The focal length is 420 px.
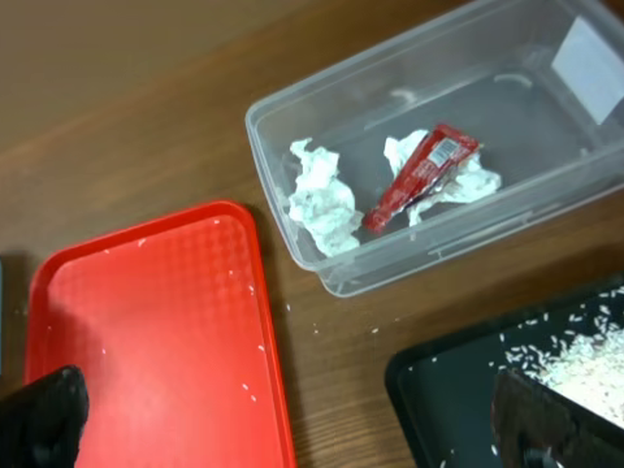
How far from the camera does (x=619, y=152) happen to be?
12.98 inches

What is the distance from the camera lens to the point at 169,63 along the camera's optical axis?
1.927 feet

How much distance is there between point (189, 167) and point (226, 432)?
316 mm

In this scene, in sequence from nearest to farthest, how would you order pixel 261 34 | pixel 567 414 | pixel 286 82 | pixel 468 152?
pixel 567 414
pixel 468 152
pixel 286 82
pixel 261 34

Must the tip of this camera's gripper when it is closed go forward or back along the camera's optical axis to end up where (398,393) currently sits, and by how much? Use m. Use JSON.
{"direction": "forward", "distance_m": 0.288}

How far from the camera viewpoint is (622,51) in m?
0.354

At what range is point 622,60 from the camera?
0.354 metres

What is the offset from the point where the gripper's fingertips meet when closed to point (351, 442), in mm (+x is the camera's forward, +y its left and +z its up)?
(284, -40, -152)

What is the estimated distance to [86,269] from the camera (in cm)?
50.9

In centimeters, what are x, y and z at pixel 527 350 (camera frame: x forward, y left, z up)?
(37.4, -18.6, -10.1)

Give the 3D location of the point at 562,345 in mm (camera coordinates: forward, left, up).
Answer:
(370, -213, -95)

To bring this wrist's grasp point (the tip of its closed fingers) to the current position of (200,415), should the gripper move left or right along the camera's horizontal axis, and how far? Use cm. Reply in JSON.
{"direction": "left", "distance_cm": 10.6}

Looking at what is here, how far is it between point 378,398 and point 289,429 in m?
0.087

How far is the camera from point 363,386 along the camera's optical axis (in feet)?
1.290

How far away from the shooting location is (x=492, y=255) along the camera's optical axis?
41.2 cm

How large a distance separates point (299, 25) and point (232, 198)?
0.882 feet

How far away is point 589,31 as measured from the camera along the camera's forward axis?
37.3 centimetres

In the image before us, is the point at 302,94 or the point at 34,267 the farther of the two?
the point at 34,267

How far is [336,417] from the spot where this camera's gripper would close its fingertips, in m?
0.324

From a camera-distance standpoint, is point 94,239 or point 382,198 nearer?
point 382,198

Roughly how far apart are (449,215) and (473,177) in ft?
0.352

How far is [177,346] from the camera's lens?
1.464 ft

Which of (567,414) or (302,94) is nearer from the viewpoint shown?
(567,414)

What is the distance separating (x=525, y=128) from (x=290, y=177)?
25.1 centimetres

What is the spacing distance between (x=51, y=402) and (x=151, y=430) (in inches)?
15.61

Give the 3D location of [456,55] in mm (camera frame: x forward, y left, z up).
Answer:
(429, -145, 179)

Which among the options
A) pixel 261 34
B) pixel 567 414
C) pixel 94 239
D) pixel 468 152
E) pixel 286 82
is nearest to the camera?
pixel 567 414
